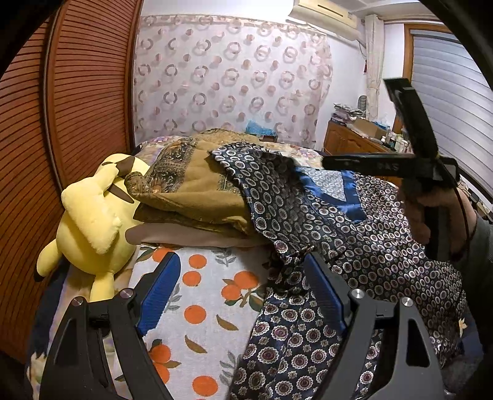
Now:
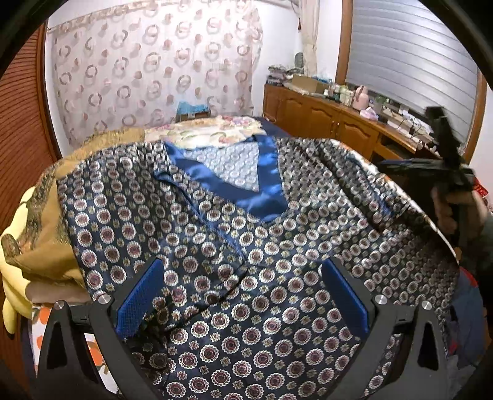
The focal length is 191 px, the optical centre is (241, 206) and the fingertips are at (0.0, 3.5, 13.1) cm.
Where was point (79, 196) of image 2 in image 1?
[240, 167]
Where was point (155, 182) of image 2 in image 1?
[286, 177]
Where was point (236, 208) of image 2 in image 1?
[337, 210]
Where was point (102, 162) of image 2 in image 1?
[250, 151]
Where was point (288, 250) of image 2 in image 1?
[368, 241]
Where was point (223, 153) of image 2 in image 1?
[320, 174]
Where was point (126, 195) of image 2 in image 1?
[272, 178]
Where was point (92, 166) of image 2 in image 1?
[243, 151]
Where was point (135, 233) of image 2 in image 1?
[283, 204]
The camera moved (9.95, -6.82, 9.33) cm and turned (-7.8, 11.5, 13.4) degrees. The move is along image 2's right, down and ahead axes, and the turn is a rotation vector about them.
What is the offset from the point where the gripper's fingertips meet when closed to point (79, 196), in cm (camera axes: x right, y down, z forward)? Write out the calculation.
Same point in image 1: (240, 167)
Lens distortion: too large to triangulate
Depth by eye ≈ 13.9 cm
Right of the camera ≈ -16.2 cm
Down from the camera ≈ -1.1 cm
From the fingertips = (right, down, depth) - fingertips = (-16.2, -1.1, 13.9) - (0.0, 3.5, 13.1) = (-16.2, -4.6, 0.8) cm
If I closed now, would that point be between the fingertips? no
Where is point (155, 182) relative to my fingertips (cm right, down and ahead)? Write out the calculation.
Same point in image 1: (286, 177)
Lens distortion: too large to triangulate
Depth by eye ≈ 22.0 cm
Right of the camera ≈ -10.8 cm
Down from the camera ≈ -3.0 cm
From the fingertips = (right, down, depth) - fingertips = (-10.8, -3.0, 22.0) - (0.0, 3.5, 13.1) = (-10.8, -6.5, 8.9) cm
If I closed now, would that point be between the fingertips? no
